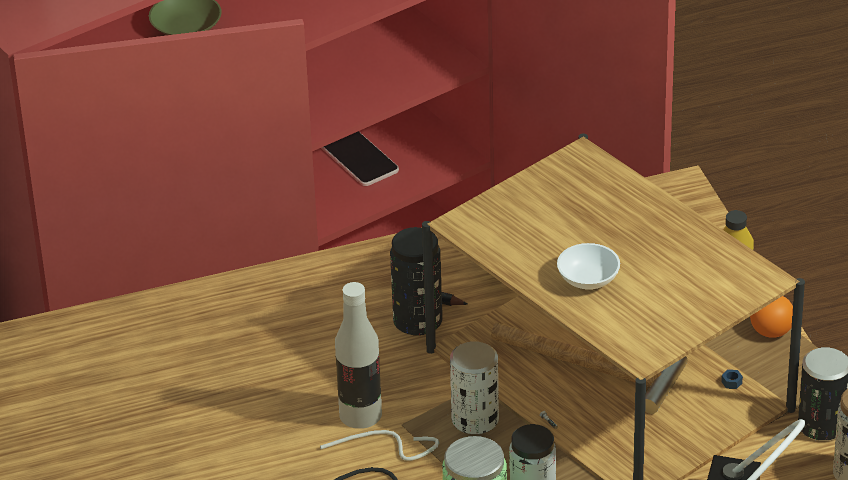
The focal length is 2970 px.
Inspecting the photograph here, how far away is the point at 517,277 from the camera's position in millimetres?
4021

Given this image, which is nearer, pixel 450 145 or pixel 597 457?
pixel 597 457

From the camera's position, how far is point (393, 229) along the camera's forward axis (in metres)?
5.317

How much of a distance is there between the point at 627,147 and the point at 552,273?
30.96 inches

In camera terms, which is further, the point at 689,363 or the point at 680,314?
the point at 689,363

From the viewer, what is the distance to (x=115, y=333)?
4.314 meters

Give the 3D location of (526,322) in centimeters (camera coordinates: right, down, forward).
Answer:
(14.8, 11.9, 429.6)

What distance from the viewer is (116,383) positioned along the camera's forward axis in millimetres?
4231

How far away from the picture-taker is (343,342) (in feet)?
13.312

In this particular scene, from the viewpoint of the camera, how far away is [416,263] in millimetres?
4204

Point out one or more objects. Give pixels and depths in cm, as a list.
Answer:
- jar (413,281): 421.9 cm

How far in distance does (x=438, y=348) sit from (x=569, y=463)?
0.967ft

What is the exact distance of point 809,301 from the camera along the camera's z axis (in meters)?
5.465

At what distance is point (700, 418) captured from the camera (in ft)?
13.551

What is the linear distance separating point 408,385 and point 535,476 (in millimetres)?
307

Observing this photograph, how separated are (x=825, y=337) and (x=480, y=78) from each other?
33.47 inches

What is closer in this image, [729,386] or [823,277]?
[729,386]

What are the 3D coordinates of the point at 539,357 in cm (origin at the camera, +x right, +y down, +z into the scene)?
(16.5, 16.8, 423.7)
